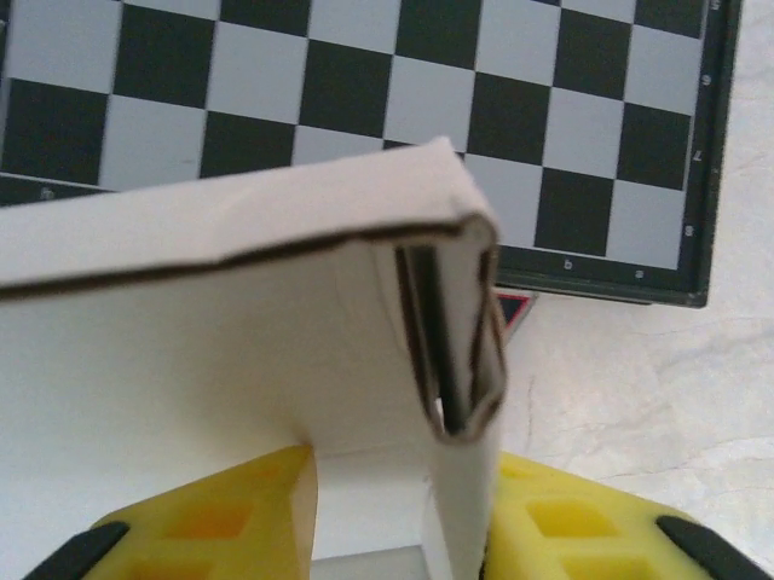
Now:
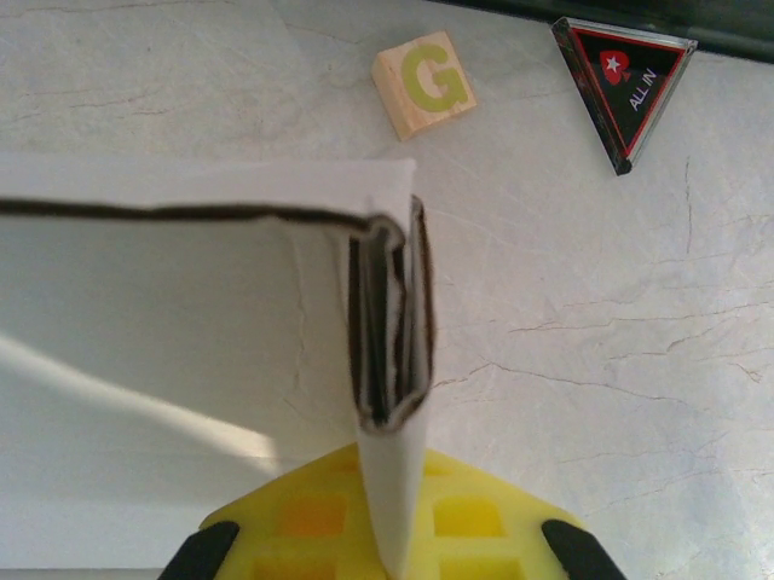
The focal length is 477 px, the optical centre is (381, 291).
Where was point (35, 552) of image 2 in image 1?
out of view
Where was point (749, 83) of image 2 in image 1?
[595, 316]
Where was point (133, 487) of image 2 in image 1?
out of view
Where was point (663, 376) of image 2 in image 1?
hidden
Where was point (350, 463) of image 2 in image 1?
on the gripper
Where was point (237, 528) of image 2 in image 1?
on the gripper
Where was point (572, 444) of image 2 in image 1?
out of view
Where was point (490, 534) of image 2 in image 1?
on the gripper
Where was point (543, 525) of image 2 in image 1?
on the gripper
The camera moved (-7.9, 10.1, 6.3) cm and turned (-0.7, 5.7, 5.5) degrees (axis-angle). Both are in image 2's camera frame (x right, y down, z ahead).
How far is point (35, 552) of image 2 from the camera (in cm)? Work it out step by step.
Same point in image 1: out of view, so can't triangulate
Depth ≈ 15.3 cm
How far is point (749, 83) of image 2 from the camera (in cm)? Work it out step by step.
Same point in image 1: (595, 316)
Lens distortion: small
Without the rotation = (595, 316) rotated by (0.7, -5.7, -5.5) degrees = (541, 292)
Disparity in y = 292 - 83 = 209 px
Pixels from centre = 292 - 291 = 1 px
Depth = (focal length * move down - pixels from centre * move ahead) / disparity = (477 * 10.1 - 1 * 6.3) / 209 = (4817.7 - 6.3) / 209 = 4811.4 / 209 = 23.0 cm
